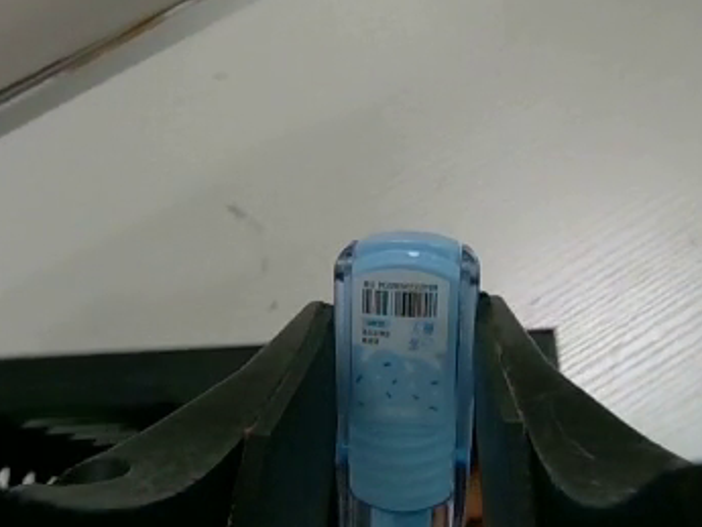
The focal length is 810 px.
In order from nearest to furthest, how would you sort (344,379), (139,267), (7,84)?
(344,379) → (139,267) → (7,84)

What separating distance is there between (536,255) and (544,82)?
90 mm

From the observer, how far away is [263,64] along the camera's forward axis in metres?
0.43

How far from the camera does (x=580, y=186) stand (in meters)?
0.35

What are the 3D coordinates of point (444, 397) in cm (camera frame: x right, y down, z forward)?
(1.6, 2.2, 13.6)

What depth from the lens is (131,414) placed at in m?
0.23

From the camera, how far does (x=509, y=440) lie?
0.08m

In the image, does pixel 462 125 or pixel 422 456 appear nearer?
pixel 422 456

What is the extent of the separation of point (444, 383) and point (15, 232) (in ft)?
1.16

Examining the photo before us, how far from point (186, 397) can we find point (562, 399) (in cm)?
14.9

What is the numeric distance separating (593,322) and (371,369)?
0.718 ft

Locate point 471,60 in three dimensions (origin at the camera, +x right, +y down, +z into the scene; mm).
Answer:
(60, -102, 395)

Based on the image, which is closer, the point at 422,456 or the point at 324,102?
the point at 422,456

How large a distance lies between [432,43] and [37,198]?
221 mm

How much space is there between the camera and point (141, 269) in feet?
1.32

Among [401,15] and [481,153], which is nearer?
[481,153]

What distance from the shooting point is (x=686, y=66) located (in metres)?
0.36

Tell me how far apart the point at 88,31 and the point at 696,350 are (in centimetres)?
37.2

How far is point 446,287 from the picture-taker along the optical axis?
0.434ft

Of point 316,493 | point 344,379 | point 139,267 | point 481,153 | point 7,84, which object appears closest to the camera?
point 316,493

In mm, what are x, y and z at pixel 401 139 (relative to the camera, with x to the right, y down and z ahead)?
(25, -60, 389)

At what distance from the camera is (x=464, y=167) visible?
14.73 inches

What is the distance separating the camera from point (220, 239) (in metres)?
0.40
